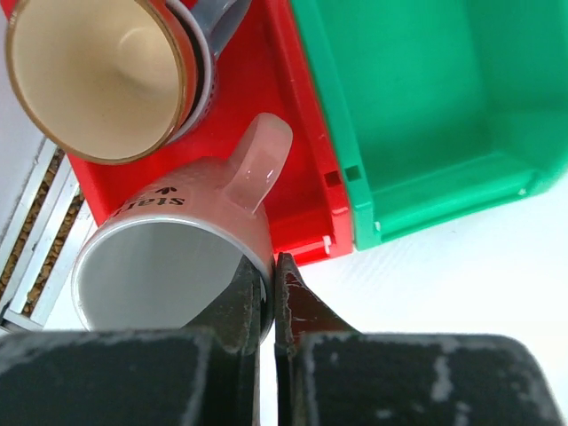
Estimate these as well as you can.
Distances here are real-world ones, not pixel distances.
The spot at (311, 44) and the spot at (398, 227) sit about 4.5 inches from each other.
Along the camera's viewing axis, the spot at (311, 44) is 6.6 inches out.
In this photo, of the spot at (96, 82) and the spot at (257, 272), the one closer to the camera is the spot at (257, 272).
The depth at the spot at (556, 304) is 11.1 inches.
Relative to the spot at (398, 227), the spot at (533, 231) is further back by 1.7 inches.
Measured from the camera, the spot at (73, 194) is 11.0 inches away.
